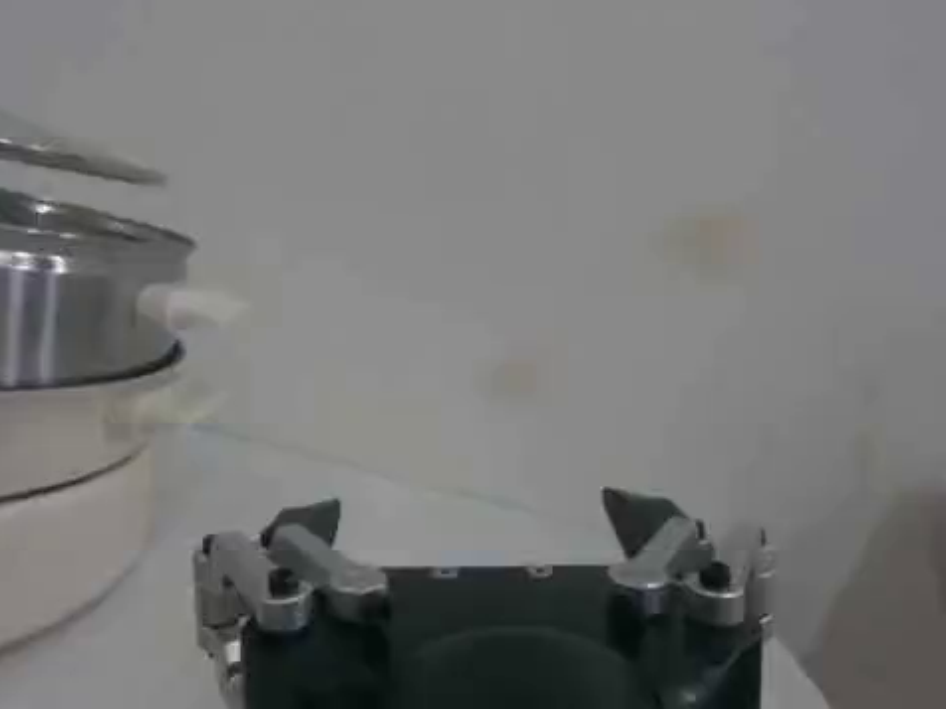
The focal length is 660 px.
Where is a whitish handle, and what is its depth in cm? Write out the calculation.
Position in the image: (183, 306)
Opposite edges: (138, 307), (245, 307)
Span in the image = 245 - 138 = 107 px
Physical span: about 5.9 cm
Distance from the camera = focal length * physical span / span in the image = 660 * 5.9 / 107 = 36.4 cm
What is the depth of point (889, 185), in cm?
59.6
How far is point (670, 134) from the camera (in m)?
0.60
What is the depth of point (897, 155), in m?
0.59
